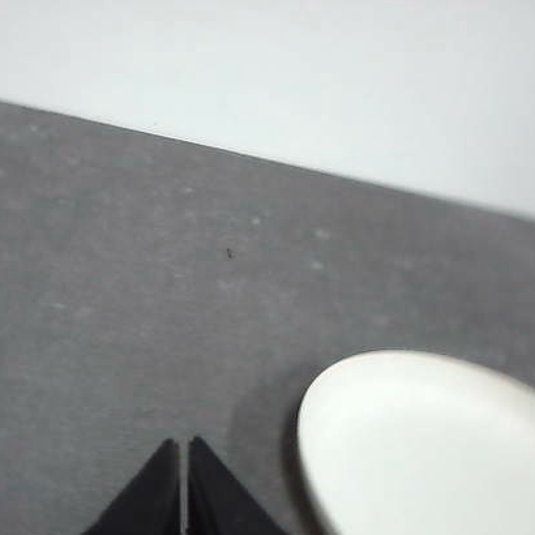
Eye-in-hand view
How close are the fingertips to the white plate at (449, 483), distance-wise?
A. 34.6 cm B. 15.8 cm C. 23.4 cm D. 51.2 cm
C

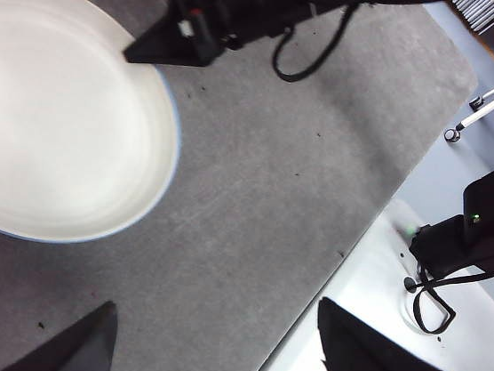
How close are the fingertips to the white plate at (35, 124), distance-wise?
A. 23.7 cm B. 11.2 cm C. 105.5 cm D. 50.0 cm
A

